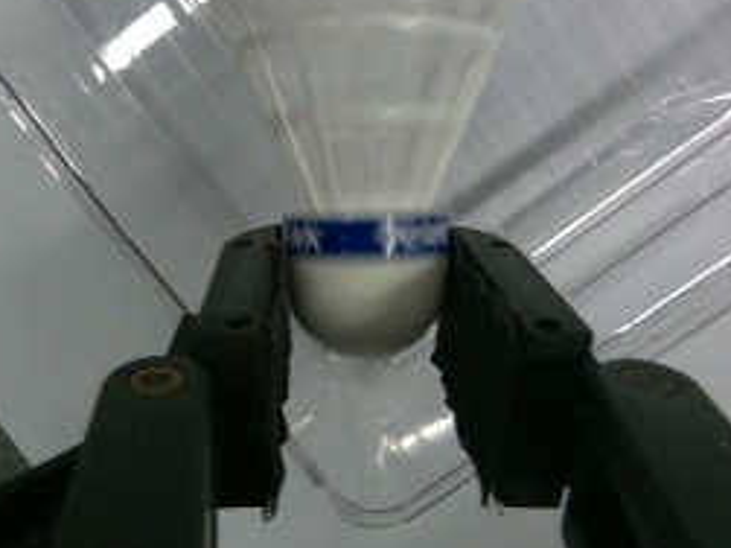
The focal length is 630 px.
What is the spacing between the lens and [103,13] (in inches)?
6.57

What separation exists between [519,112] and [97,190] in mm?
121

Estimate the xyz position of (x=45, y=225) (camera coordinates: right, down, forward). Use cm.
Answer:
(-9.4, -1.4, 17.6)

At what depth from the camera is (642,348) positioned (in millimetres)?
188

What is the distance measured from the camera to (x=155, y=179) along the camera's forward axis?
0.17m

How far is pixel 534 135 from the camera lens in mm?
177

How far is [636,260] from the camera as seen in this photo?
0.18 meters

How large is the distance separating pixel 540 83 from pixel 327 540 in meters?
0.15

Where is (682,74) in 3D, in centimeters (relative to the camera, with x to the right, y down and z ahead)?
(8.5, -5.4, 17.7)

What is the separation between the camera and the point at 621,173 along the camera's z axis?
18.0 centimetres

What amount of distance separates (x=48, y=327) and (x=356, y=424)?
0.315 ft

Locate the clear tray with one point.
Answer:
[709, 97]

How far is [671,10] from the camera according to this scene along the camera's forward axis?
0.17 m

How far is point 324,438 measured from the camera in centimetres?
18.7

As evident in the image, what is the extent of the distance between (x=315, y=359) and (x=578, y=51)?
111 mm
